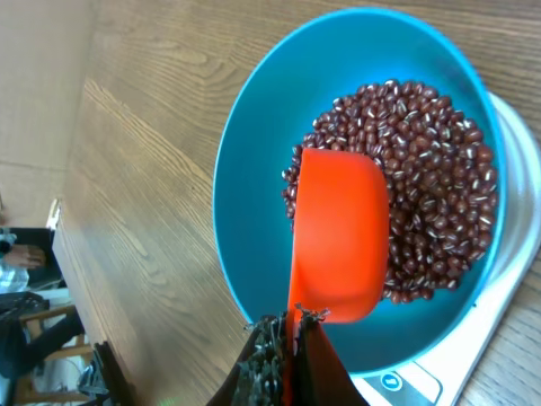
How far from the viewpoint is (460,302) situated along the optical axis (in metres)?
0.140

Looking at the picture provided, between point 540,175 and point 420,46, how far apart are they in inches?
3.46

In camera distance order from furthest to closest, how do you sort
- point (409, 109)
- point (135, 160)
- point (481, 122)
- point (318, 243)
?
point (135, 160) > point (409, 109) > point (481, 122) > point (318, 243)

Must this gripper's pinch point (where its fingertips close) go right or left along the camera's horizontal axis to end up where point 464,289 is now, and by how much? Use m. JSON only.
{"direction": "right", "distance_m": 0.081}

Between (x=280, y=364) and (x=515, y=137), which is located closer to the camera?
(x=280, y=364)

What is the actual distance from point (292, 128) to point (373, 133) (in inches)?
2.31

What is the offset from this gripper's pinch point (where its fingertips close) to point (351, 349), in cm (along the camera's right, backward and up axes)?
(3.1, -7.7, -3.5)

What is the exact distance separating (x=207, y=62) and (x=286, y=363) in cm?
42.7

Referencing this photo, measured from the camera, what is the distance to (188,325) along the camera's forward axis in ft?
1.453

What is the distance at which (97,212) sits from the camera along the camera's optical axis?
27.38 inches

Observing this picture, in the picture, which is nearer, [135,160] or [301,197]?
[301,197]

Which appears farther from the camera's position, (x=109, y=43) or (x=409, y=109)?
(x=109, y=43)

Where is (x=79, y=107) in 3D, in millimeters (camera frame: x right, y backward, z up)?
(-412, -821, 207)

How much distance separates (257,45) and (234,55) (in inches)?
1.53

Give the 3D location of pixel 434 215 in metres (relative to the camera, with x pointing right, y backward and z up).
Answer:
(0.081, -0.174, -0.006)

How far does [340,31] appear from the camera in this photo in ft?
0.569

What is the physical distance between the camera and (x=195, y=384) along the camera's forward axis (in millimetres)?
427

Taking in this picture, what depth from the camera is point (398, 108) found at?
190 mm

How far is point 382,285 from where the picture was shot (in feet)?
0.395

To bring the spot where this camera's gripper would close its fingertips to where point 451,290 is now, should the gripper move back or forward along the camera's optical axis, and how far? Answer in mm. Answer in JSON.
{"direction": "forward", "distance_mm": 75}

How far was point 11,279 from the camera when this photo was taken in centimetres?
120.3

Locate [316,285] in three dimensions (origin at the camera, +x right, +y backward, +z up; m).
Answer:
(0.014, -0.112, -0.025)

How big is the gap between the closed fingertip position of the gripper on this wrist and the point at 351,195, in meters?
0.047

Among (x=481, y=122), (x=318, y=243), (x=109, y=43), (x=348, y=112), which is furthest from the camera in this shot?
(x=109, y=43)

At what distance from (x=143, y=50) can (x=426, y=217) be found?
21.58 inches

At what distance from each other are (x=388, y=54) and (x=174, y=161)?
361 millimetres

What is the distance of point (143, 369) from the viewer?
52.7 cm
